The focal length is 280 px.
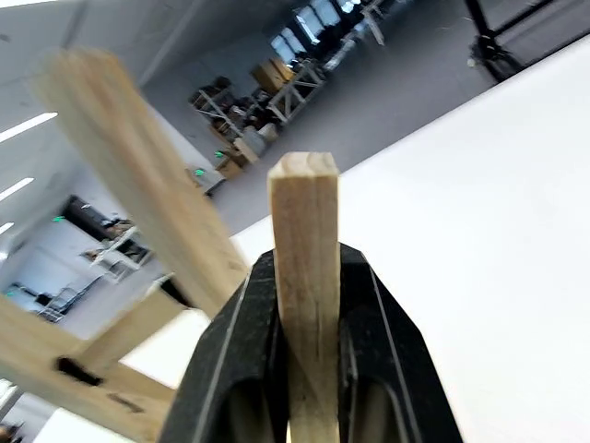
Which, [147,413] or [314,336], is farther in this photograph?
[147,413]

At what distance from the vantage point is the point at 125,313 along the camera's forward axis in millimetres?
155

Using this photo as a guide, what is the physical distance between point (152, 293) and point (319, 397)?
0.115 m

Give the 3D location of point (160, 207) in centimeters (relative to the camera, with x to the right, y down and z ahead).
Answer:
(-5.6, -1.2, 11.1)

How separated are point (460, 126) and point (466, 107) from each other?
0.139 ft

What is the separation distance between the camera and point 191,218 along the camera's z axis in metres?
0.122

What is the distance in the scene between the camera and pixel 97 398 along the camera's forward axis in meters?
0.170

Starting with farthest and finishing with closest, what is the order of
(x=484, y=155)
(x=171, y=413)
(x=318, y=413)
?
1. (x=484, y=155)
2. (x=318, y=413)
3. (x=171, y=413)

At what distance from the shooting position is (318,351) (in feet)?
0.209

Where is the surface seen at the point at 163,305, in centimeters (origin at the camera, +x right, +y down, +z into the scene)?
(-7.5, 3.7, 15.1)

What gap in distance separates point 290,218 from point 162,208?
0.077 m

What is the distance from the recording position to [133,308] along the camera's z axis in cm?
15.3

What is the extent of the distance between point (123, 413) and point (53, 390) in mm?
43

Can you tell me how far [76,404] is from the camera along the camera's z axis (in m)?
0.164

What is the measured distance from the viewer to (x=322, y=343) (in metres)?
0.063

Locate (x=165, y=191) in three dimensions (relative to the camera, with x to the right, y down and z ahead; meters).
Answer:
(-0.056, -0.018, 0.113)

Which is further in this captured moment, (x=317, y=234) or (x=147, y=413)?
(x=147, y=413)

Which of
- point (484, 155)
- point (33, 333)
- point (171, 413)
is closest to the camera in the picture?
point (171, 413)

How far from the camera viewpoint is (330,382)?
67 mm

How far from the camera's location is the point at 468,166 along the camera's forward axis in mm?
275

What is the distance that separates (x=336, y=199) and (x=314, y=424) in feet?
0.194

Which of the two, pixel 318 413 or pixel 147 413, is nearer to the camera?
pixel 318 413
